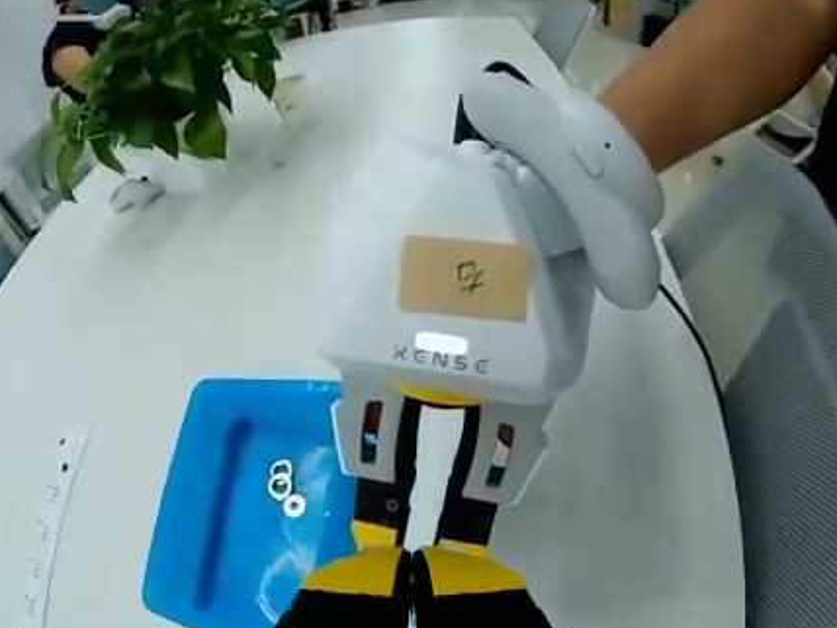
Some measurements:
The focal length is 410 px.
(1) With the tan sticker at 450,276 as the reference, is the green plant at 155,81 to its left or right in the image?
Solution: Left
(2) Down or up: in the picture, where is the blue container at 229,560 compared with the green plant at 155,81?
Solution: Down
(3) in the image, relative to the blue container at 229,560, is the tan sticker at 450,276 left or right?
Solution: Right
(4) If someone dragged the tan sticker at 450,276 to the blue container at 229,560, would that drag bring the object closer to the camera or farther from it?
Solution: Farther
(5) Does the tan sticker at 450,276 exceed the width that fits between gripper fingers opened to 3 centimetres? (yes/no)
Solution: No
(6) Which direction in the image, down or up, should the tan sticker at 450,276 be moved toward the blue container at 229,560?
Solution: Down
